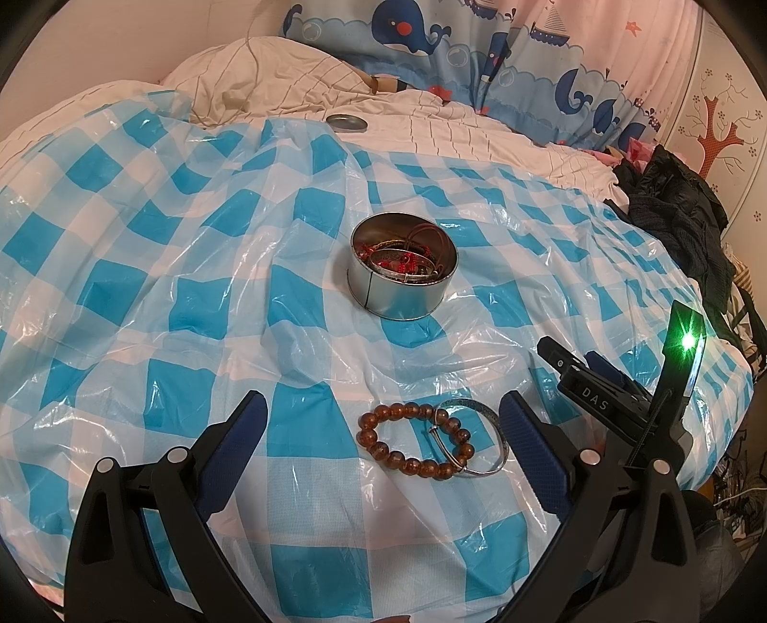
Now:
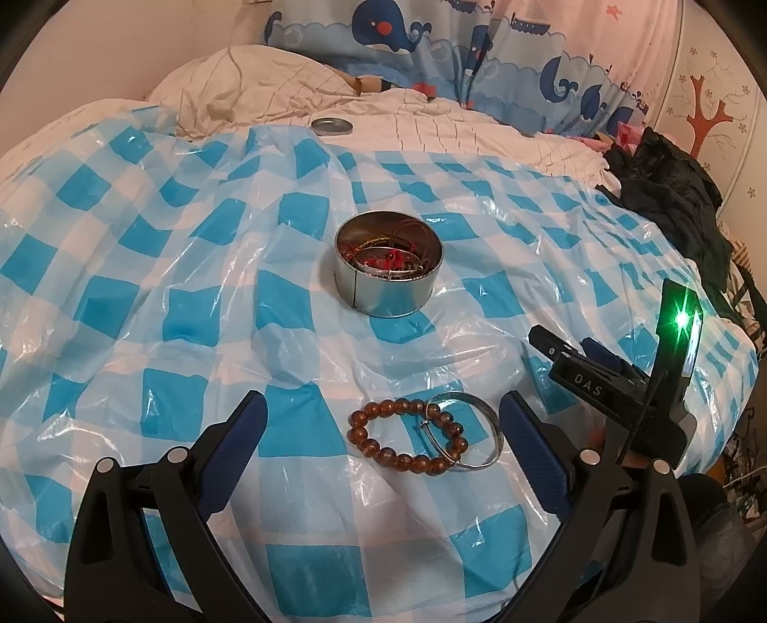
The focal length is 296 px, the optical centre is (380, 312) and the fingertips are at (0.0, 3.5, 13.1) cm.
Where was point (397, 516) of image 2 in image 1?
[404, 520]
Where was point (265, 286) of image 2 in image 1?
[277, 281]
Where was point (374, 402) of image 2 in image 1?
[384, 405]
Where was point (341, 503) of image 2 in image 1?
[350, 506]
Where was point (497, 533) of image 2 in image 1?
[499, 540]
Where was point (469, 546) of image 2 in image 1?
[473, 551]
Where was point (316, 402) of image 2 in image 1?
[327, 402]
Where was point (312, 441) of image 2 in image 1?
[322, 442]
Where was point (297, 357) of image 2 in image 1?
[309, 356]
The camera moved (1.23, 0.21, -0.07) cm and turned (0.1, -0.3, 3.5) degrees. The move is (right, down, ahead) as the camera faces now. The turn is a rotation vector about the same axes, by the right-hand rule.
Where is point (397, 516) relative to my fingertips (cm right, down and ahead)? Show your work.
Same point in image 1: (404, 520)
Lens distortion: too large to triangulate
Depth by eye ~ 13.7 cm
Right of the camera ~ 0.9 cm
Down from the camera ~ 11.4 cm
Offset = (right, down, depth) - fingertips = (0.9, 11.4, 13.7) - (0.0, 3.5, 13.1) = (0.9, 7.9, 0.6) cm
Would the fingertips close on that exact spot? no
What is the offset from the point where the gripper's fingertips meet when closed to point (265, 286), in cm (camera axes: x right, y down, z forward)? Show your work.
Same point in image 1: (277, 281)
Lens distortion: too large to triangulate
Depth by eye ~ 23.0 cm
Right of the camera ~ -9.5 cm
Down from the camera ~ -2.1 cm
Offset = (right, down, depth) - fingertips = (-9.5, -2.1, 23.0) - (0.0, 3.5, 13.1) = (-9.5, -5.6, 9.9) cm
Would the fingertips close on that exact spot? no
